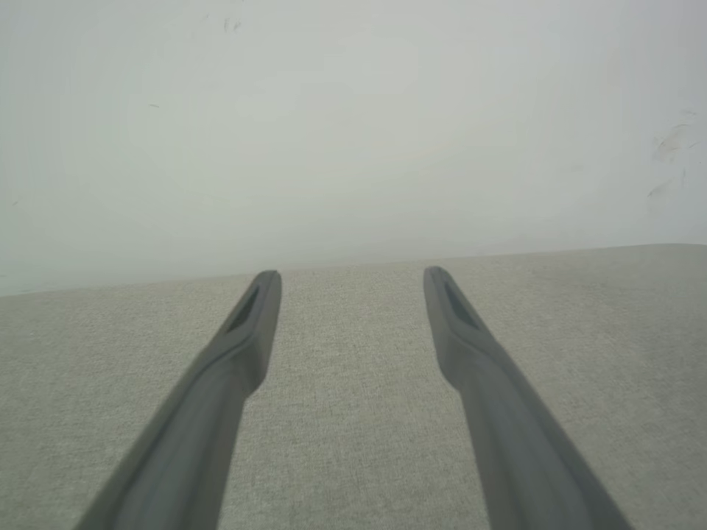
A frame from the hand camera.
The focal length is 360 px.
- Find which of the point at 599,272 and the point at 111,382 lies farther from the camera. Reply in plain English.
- For the point at 599,272 versus the point at 111,382, the deeper object is the point at 599,272.
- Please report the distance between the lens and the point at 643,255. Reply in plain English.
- The point at 643,255 sits 44.7 cm from the camera.
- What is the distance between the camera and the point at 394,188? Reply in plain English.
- The point at 394,188 has a depth from the camera of 56.0 cm.
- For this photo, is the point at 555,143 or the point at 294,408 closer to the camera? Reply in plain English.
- Of the point at 294,408 and the point at 555,143, the one nearer the lens is the point at 294,408.
